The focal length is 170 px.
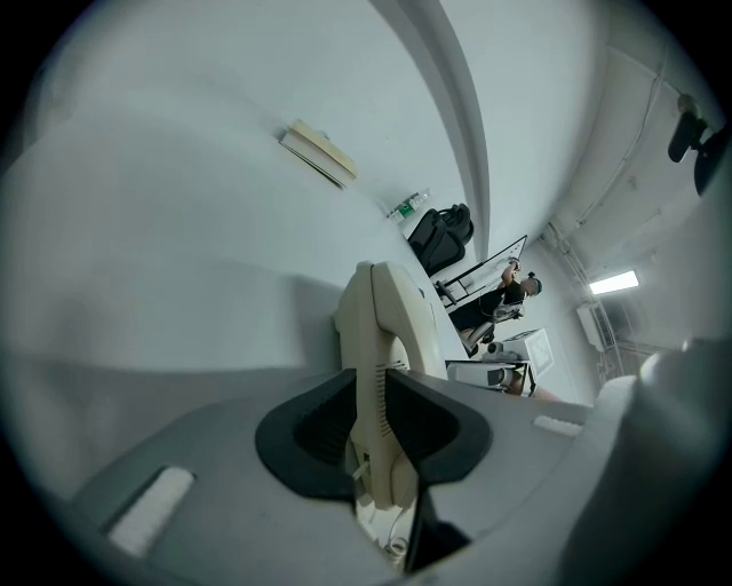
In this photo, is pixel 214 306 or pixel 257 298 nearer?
pixel 214 306

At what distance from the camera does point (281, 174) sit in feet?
0.837

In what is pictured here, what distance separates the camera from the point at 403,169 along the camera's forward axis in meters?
0.955

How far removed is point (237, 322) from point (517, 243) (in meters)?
2.226

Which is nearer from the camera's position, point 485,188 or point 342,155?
point 342,155

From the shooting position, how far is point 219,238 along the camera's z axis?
0.122 metres

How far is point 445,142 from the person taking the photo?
836 millimetres

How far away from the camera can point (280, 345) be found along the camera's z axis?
0.128m

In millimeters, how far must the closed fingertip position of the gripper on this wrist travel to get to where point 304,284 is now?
123

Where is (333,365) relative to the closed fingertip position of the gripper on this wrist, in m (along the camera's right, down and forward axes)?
(-0.042, 0.019, 0.047)

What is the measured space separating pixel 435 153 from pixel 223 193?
1236 mm

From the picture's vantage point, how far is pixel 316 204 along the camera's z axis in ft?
0.987

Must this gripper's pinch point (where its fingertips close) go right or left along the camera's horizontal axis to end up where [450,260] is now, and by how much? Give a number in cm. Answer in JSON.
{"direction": "right", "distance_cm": 56.8}

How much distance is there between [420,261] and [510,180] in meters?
1.325

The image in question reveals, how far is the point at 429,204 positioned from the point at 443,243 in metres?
0.430

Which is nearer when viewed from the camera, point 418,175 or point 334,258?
point 334,258

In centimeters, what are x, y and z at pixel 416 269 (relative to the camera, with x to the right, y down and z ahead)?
(19.5, -8.5, 67.7)

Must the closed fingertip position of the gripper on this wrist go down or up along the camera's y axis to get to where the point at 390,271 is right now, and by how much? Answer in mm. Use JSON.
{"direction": "up", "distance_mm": 67}

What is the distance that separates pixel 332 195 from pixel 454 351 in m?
0.596

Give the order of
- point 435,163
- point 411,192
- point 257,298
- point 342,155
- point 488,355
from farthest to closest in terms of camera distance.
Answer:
point 411,192 → point 435,163 → point 342,155 → point 488,355 → point 257,298

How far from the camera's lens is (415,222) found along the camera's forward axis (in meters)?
1.447

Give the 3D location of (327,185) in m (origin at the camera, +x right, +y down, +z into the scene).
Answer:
(-0.104, -0.268, 0.397)

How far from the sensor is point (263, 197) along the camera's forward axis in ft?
0.637

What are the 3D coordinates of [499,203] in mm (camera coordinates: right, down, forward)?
(1284, -860, 1350)

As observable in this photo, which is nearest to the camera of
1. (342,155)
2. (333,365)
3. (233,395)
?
(233,395)

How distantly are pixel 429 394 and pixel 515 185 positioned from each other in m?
2.031

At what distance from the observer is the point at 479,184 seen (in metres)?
1.214
